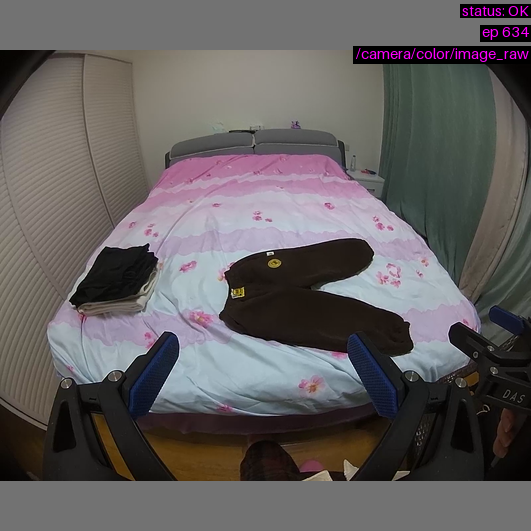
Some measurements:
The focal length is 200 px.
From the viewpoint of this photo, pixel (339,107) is 61 inches away.
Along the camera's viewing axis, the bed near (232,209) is 36 inches out.
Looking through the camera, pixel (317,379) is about 16 inches away.
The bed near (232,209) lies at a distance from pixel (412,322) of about 34 inches.
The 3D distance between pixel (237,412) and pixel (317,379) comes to 8 inches.
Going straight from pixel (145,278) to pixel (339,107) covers 95 inches.
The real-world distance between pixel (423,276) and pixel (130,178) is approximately 101 inches.
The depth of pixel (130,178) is 67 inches.
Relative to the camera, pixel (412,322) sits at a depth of 19 inches.
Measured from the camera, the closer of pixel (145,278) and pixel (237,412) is pixel (237,412).
